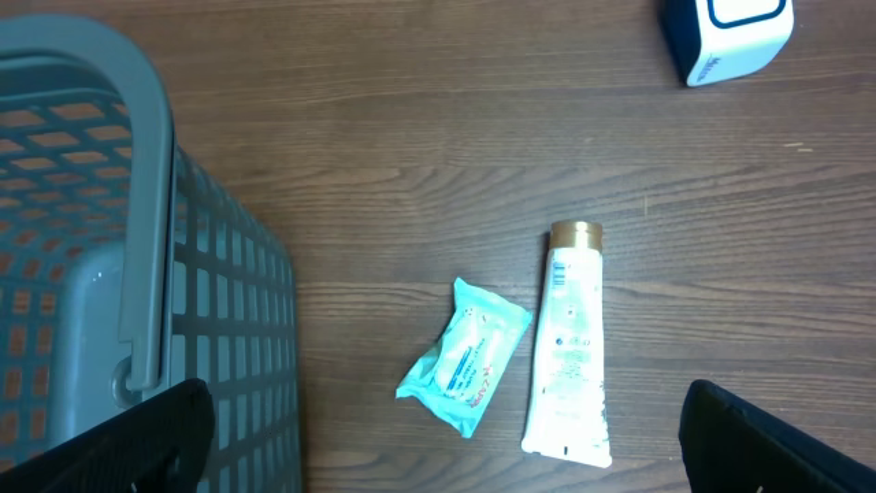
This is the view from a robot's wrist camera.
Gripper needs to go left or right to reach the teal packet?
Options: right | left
right
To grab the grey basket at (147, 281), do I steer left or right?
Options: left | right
left
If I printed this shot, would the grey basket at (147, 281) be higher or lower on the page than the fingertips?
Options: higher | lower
higher
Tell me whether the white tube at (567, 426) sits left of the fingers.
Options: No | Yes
No
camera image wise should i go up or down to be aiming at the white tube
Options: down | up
down
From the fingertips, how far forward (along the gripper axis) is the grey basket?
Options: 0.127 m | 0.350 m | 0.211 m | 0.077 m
0.077 m
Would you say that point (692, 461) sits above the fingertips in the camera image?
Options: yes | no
no
